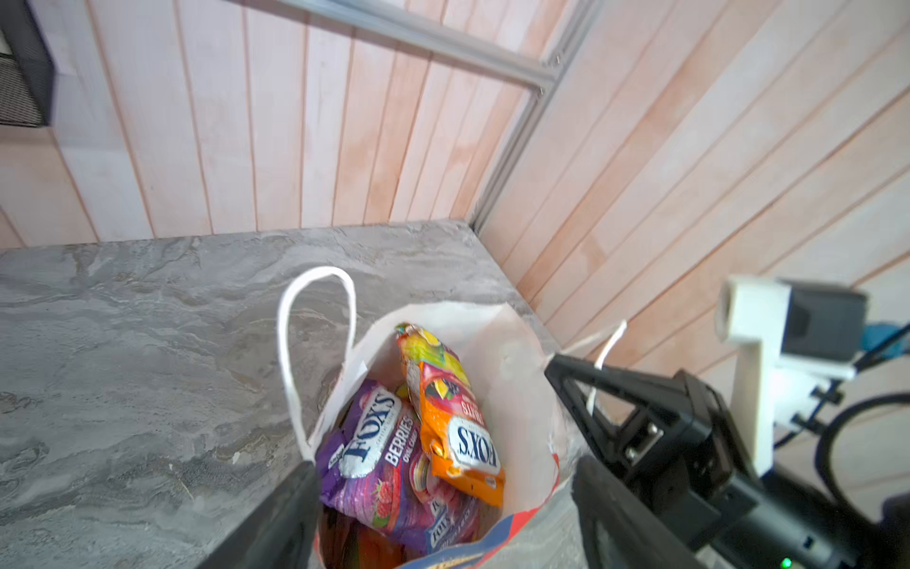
Prompt: whats the distance to the purple packet at column 380, row 487 from the gripper fingers
[centimeters] Tell me briefly.
Response: 16.9 cm in a straight line.

Prompt: Robot, how far forward along the gripper's pointing direction is the orange glossy packet at column 456, row 441 from your fingertips in centimeters? Tell me briefly.
Response: The orange glossy packet at column 456, row 441: 11.2 cm.

Prompt: Right or left: which way to slide the gripper toward the orange glossy packet at column 456, row 441? Answer in a sentence.
Response: For the orange glossy packet at column 456, row 441, it's right.

